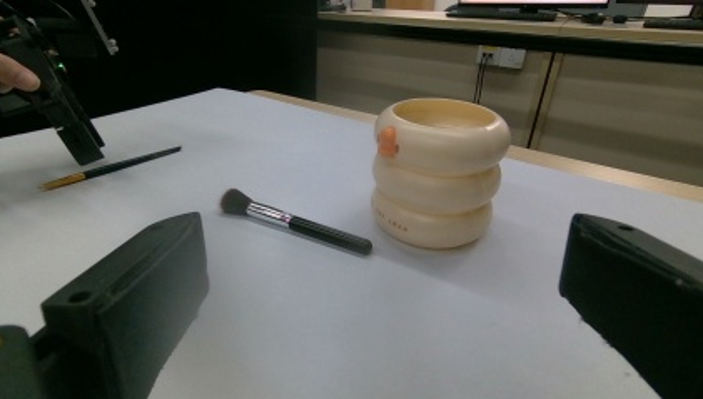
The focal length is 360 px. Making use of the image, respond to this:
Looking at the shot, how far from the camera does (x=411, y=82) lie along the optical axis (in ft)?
5.294

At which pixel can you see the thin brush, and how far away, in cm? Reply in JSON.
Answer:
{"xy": [109, 169], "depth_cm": 39.6}

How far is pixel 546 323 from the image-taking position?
227 millimetres

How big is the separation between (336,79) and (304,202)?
1.594 meters

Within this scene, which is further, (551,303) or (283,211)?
(283,211)

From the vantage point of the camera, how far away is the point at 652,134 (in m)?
1.230

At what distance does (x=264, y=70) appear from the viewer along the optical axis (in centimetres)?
126.3

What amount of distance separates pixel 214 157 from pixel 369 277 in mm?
269

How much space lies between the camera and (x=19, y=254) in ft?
0.902

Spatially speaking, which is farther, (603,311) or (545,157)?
(545,157)

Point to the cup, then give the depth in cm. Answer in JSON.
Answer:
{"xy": [440, 171], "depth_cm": 24.9}

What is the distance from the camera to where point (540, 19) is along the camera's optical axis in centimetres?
140.4

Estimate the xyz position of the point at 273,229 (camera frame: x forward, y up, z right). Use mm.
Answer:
(310, -26, -67)

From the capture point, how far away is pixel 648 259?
64mm

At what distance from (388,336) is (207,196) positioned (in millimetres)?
231

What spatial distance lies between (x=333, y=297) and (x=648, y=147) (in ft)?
4.806

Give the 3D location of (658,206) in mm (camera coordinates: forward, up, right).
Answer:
(353, -6, 300)

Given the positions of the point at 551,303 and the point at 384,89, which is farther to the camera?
the point at 384,89

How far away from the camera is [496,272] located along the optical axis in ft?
0.877
